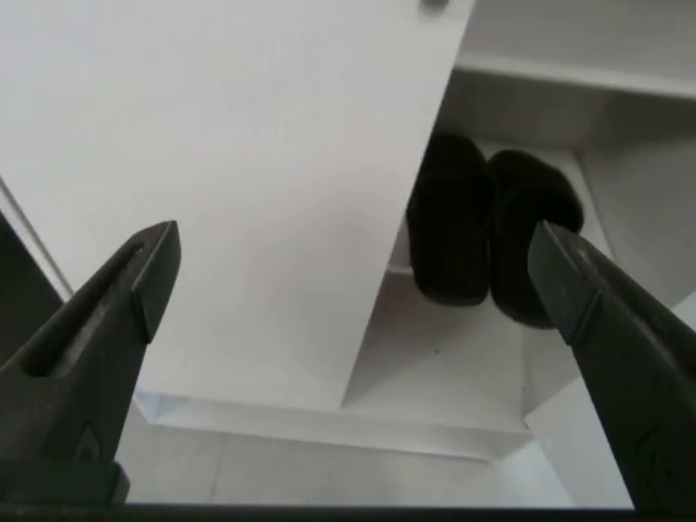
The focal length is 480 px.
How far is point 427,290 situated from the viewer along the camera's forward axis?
1.559ft

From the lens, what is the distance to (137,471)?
73.8 cm

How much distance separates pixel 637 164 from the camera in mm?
480

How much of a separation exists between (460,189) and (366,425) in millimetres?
365

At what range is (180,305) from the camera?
15.61 inches

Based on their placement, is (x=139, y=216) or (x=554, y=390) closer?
(x=139, y=216)

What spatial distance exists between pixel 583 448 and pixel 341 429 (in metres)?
0.305

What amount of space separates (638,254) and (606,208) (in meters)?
0.075

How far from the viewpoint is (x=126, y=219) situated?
0.321 m

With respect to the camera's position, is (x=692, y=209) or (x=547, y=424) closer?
(x=692, y=209)

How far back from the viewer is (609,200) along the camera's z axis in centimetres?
52.0

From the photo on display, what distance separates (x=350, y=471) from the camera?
30.73 inches

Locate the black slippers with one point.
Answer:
(480,239)

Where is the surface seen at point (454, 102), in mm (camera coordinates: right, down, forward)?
(123, -184, 555)

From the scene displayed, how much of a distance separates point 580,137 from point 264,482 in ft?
2.236

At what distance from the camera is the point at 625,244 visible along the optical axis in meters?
0.490

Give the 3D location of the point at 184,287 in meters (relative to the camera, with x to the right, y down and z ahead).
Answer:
(-0.132, 0.022, 0.377)

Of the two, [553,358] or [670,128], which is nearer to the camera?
[670,128]
